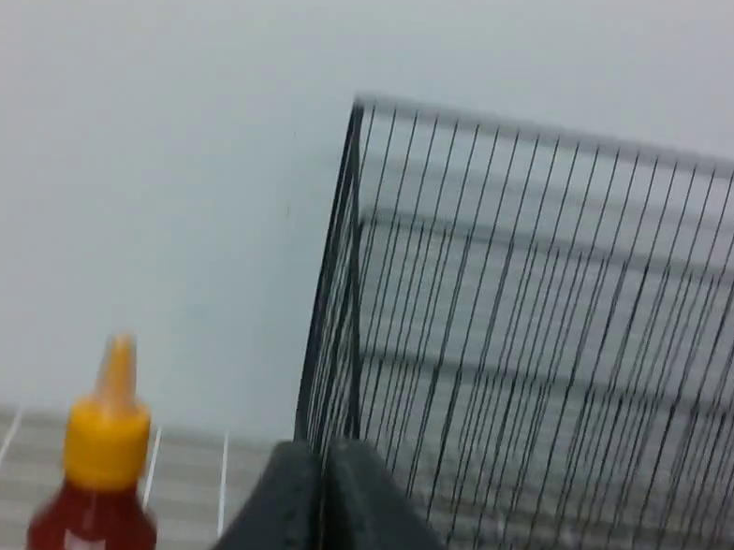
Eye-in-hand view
The segment joining the surface at <498, 204> and the sauce bottle at pixel <95, 497> has a length of 39.9 cm.
The surface at <63, 390> and the surface at <575, 217> sit about 37.0 cm from each other.
Between the surface at <608, 47> and the sauce bottle at pixel <95, 497>, the nearer to the camera turns out to be the sauce bottle at pixel <95, 497>.
